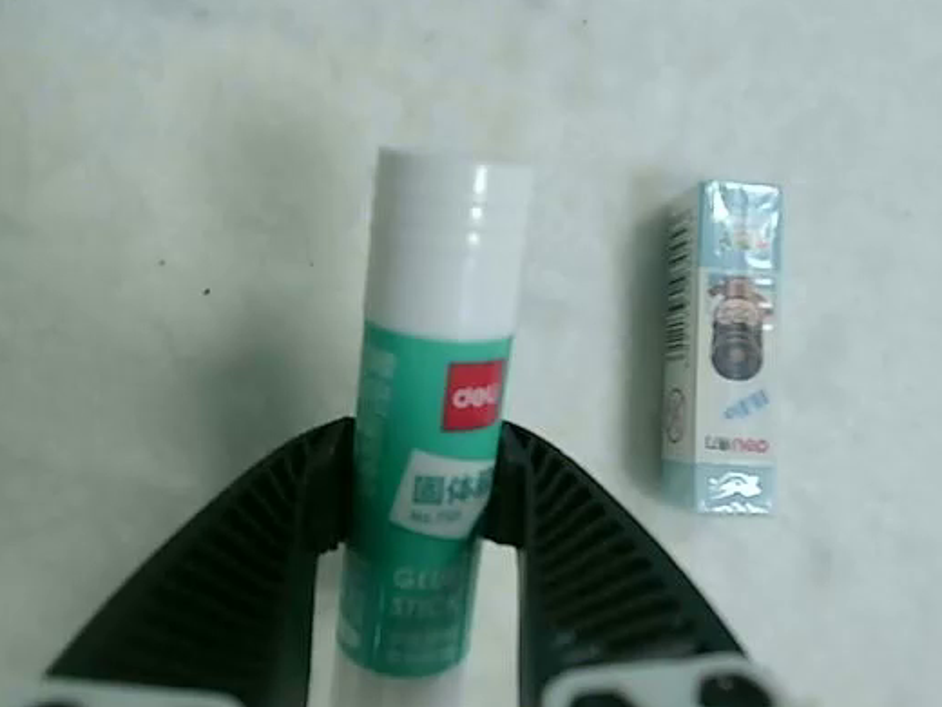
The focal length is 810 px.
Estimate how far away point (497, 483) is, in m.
0.122
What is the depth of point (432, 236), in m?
0.110
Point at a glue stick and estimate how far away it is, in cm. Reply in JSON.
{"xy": [448, 231], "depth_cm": 11.0}
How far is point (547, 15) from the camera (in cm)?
16.4
